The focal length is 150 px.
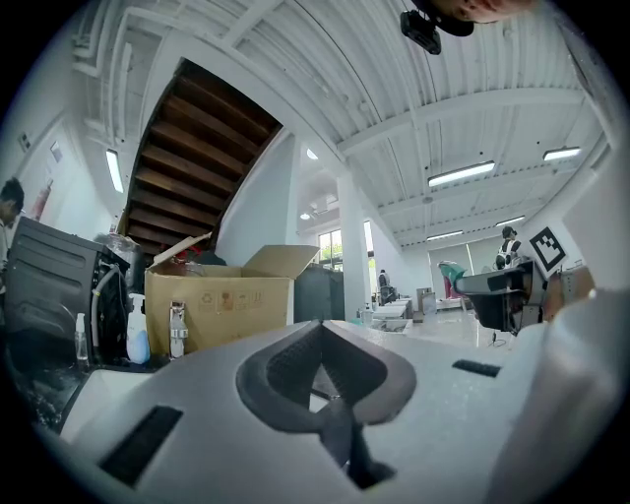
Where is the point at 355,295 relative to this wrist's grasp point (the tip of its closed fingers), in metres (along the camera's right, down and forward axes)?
(0.384, 0.425, 1.333)

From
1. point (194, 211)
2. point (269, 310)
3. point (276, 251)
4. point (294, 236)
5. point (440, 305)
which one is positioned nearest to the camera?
point (269, 310)

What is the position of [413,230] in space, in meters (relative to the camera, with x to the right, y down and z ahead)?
(2.924, -0.543, 4.025)

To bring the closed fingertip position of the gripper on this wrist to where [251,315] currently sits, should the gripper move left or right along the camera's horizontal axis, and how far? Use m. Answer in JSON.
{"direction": "left", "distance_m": 0.249}

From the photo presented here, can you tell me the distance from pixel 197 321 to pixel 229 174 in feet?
5.708

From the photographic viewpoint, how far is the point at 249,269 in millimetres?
929

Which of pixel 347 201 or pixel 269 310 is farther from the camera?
pixel 347 201

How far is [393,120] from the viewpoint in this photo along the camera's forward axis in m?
1.251

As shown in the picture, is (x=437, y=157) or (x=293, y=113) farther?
(x=437, y=157)

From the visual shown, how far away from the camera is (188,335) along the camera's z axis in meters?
0.326

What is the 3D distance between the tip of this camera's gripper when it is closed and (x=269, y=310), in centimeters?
52.4

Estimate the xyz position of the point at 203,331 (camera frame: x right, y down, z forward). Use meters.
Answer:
(-0.355, 0.258, 0.362)

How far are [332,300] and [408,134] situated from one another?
227.6 cm

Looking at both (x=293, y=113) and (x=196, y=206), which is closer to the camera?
(x=293, y=113)

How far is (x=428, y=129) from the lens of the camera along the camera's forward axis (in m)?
1.311

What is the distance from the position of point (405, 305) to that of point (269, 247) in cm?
224.6

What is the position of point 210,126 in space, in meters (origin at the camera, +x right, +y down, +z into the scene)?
(-1.037, -1.189, 1.007)

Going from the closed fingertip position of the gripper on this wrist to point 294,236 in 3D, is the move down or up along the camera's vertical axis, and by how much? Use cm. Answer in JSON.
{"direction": "up", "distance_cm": 14.3}

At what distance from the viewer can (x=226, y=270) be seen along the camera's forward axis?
0.900 m

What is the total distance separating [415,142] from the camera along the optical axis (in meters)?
1.531

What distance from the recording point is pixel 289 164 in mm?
1257

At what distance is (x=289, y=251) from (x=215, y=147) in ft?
4.941

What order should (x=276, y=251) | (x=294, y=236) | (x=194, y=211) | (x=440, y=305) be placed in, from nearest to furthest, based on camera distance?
(x=276, y=251), (x=294, y=236), (x=194, y=211), (x=440, y=305)

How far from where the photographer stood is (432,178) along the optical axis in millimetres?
1744

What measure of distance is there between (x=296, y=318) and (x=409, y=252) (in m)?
4.913

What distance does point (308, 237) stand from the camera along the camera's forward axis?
25.169 ft

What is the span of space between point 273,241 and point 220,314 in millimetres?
741
